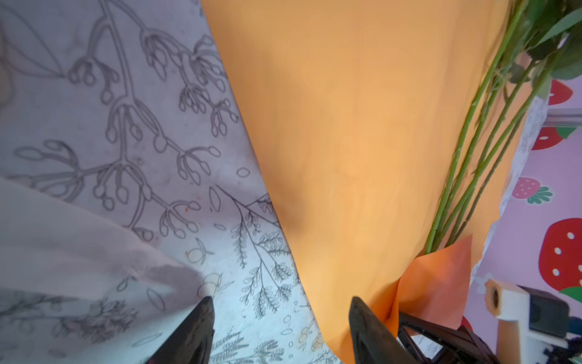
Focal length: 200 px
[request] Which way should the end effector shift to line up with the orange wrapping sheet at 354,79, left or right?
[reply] Right.
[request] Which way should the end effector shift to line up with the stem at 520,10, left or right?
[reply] Right.
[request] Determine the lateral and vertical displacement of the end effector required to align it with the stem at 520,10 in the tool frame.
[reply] 25.9 cm right and 15.1 cm up.
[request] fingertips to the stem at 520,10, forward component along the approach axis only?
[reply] About 21.3 cm.
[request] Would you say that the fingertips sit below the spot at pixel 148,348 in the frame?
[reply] No.
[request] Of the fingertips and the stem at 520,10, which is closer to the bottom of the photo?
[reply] The fingertips.
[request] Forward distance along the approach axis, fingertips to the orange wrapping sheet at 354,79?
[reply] About 6.9 cm.
